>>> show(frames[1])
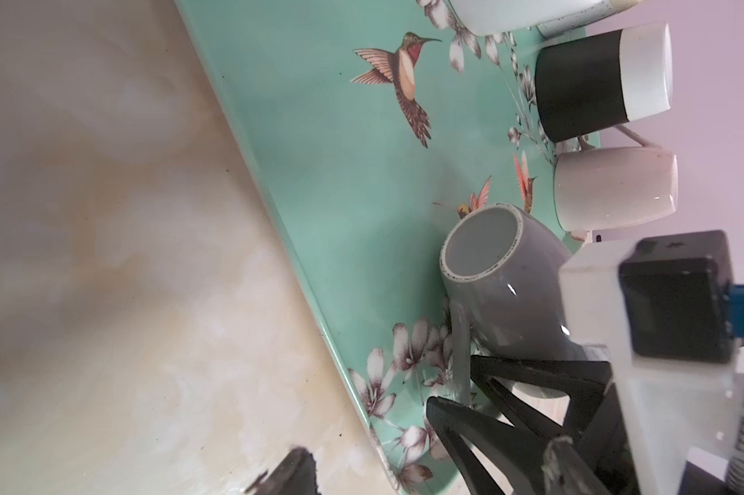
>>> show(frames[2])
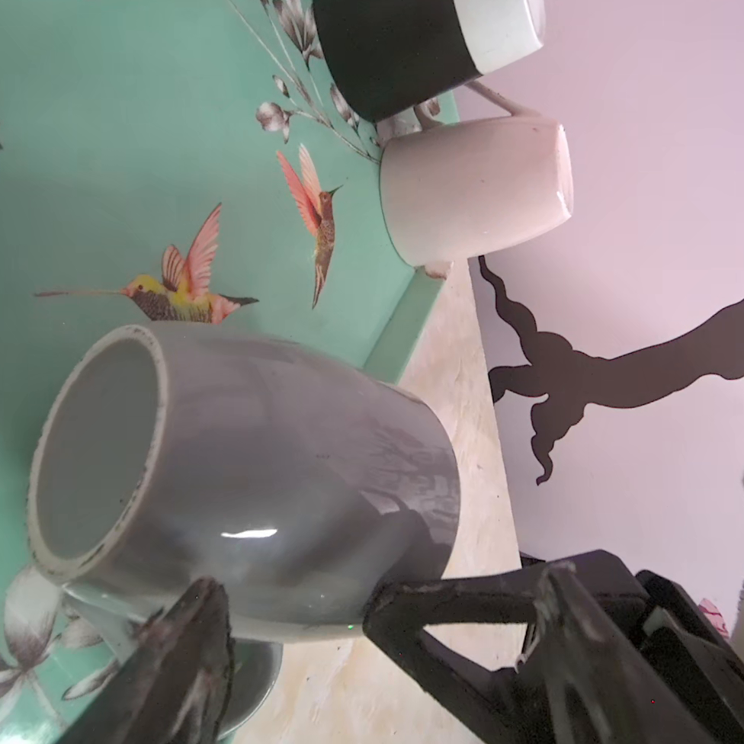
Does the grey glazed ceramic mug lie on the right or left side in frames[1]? Right.
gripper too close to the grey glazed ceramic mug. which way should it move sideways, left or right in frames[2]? Right.
